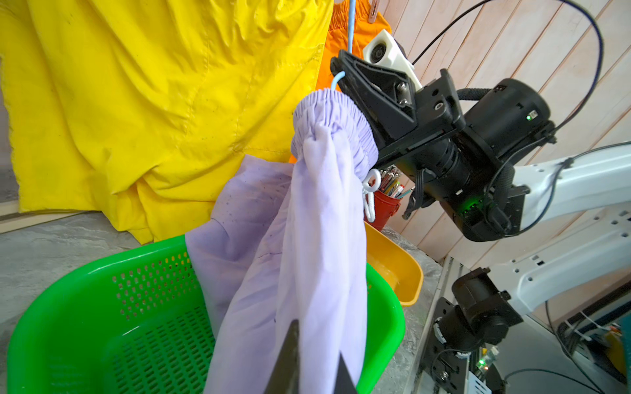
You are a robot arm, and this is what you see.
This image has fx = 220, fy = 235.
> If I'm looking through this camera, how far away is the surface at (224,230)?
approx. 265 mm
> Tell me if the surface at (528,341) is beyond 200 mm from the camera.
yes
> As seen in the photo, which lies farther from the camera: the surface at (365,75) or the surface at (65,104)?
the surface at (65,104)
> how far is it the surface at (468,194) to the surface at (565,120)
approx. 490 mm
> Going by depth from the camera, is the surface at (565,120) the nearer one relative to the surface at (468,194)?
no
